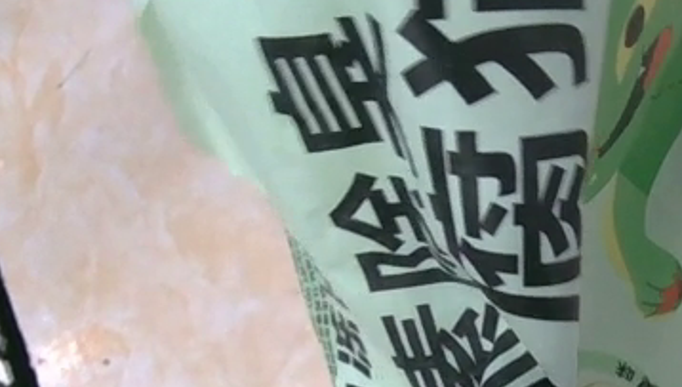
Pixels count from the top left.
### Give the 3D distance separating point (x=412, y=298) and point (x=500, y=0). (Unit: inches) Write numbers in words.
Two inches.

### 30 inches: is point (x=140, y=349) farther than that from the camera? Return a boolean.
False

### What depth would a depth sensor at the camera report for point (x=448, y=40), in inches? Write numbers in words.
Four inches.

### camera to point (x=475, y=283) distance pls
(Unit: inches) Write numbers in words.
Five inches.

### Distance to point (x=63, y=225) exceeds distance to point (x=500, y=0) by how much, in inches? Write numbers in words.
Nine inches.

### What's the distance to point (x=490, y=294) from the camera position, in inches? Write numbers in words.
Four inches.

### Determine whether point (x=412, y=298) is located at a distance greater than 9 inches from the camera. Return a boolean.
False

